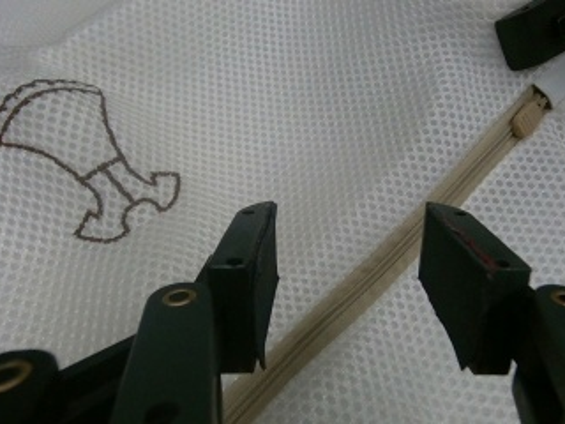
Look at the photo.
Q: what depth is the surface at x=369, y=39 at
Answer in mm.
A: approx. 197 mm
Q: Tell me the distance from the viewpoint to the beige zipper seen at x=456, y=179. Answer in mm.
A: approx. 169 mm
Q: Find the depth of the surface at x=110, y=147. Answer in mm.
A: approx. 179 mm
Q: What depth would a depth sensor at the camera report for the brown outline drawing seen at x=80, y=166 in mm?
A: approx. 173 mm
